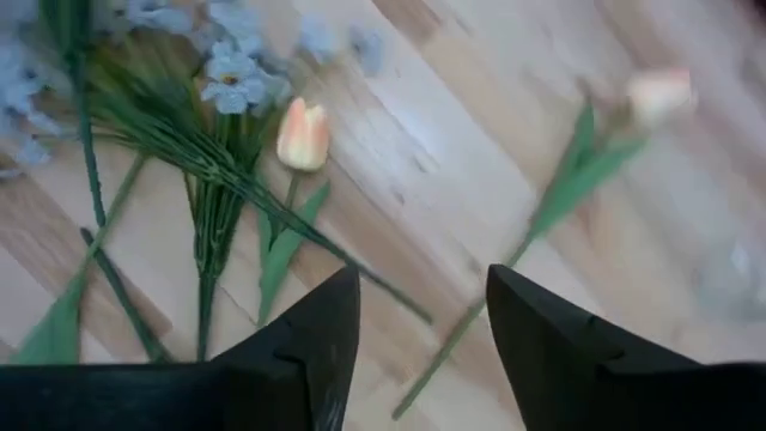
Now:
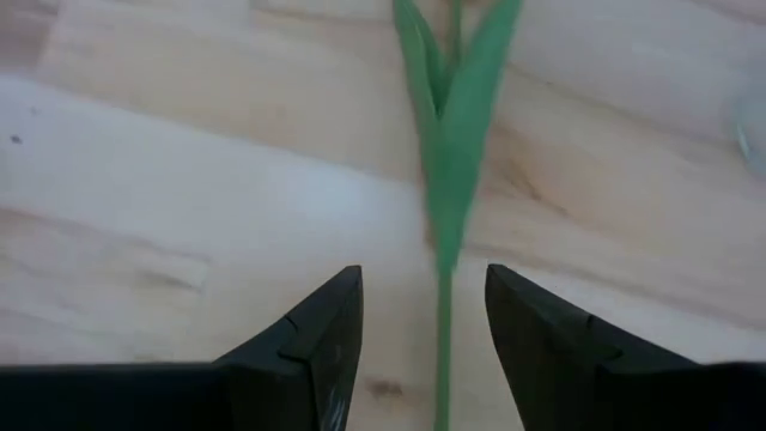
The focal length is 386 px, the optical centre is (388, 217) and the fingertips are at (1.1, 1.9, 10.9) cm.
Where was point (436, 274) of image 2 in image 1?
[523, 238]
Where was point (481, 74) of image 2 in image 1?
[602, 168]
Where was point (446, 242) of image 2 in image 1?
[537, 226]
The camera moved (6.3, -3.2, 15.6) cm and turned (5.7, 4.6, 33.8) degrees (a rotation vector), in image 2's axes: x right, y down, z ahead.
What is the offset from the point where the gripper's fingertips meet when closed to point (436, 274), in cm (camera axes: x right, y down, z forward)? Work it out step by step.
In image 1: (523, 238)
Lens distortion: small
With the camera's turn undone = (523, 238) rotated by (-5.7, -4.6, -33.8) degrees = (491, 205)
Shift in y = 205 - 274 = -69 px
Pixels from centre = 205 - 217 = -12 px
Depth = (focal length · move down - pixels from centre · move ahead) / shift = (386 · (-3.2) - (-12) · 15.6) / (-69) = (-1235.2 - (-187.2)) / (-69) = -1048 / (-69) = 15.2 cm
Right of the camera = (x - centre x) · depth / focal length = (436 - 388) · 15.2 / 386 = 1.9 cm
Down from the camera = (y - centre y) · depth / focal length = (274 - 217) · 15.2 / 386 = 2.2 cm
From the fingertips = (right, down, depth) - fingertips = (1.9, 2.2, 15.2) - (1.1, 1.9, 10.9) = (0.8, 0.3, 4.3) cm
Between the fingers? no
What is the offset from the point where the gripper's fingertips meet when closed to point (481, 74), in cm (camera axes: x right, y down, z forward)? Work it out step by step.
In image 1: (602, 168)
Lens distortion: small, but the point shifts too little to triangulate reliably
Depth ≈ 15.4 cm
Right of the camera = (x - centre x) · depth / focal length = (481 - 388) · 15.4 / 386 = 3.7 cm
Down from the camera = (y - centre y) · depth / focal length = (74 - 217) · 15.4 / 386 = -5.7 cm
From the fingertips = (right, down, depth) - fingertips = (3.7, -5.7, 15.4) - (1.1, 1.9, 10.9) = (2.6, -7.6, 4.5) cm
Between the fingers? no
